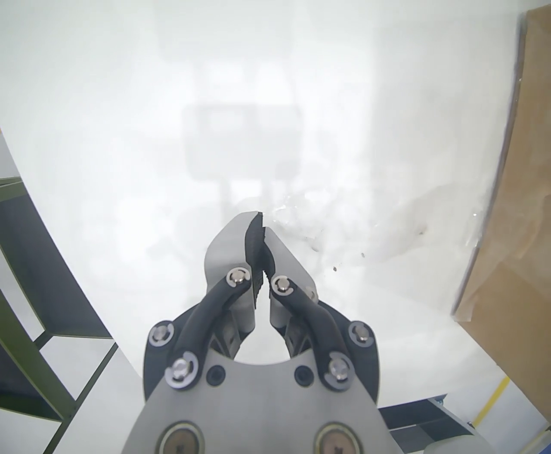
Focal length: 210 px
- deeper object, the point at (269, 63) vs the point at (59, 214): point at (59, 214)
- camera-to-point at (71, 351) distance (mm): 1015
- Euclidean the point at (440, 188)–the point at (400, 285) (mm): 82
- depth order the point at (400, 285) vs the point at (221, 133) - farther: point at (400, 285)
